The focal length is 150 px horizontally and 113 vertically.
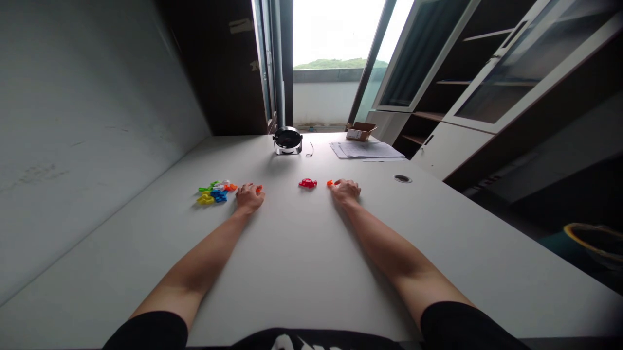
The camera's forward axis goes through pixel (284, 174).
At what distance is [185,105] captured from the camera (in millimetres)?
886

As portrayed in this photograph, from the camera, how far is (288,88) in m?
1.748

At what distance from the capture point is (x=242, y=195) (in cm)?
50.2

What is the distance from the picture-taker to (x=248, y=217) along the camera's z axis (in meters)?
0.440

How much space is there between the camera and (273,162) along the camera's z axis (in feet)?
2.578

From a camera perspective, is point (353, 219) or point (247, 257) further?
point (353, 219)

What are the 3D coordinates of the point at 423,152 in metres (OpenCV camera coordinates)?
(1.450, -0.300, 1.585)

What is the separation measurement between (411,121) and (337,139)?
3.087 metres

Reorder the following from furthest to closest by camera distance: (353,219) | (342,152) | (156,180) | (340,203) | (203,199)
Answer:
(342,152), (156,180), (203,199), (340,203), (353,219)

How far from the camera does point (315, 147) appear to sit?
0.911 meters

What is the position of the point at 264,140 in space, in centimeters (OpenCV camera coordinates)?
(-13.6, -30.5, 104.0)

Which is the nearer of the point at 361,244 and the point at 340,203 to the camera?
the point at 361,244

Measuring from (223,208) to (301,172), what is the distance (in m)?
0.375

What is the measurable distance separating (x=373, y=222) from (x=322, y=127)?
3069mm

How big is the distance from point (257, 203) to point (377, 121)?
206.3cm

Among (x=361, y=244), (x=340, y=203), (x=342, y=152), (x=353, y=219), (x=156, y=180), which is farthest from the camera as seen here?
(x=342, y=152)

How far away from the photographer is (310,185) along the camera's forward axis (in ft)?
1.949

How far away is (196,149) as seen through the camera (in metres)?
0.943

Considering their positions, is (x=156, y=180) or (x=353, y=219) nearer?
(x=353, y=219)

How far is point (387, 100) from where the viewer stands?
1735mm

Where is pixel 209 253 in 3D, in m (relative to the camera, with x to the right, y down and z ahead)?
(-0.163, 0.228, 0.330)

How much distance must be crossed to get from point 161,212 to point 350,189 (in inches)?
25.88

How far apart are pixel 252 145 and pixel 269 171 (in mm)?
371
